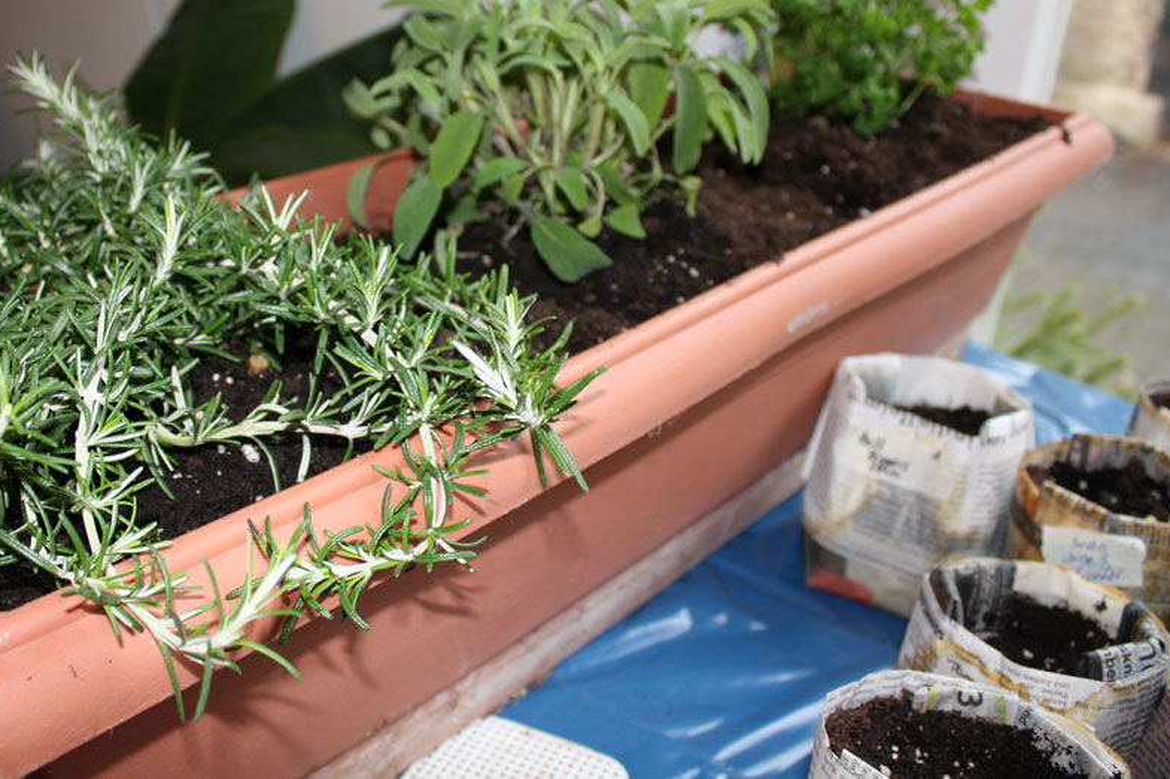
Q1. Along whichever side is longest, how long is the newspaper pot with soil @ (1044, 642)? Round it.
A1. 8 cm.

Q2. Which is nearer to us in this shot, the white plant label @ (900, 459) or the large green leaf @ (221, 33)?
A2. The white plant label.

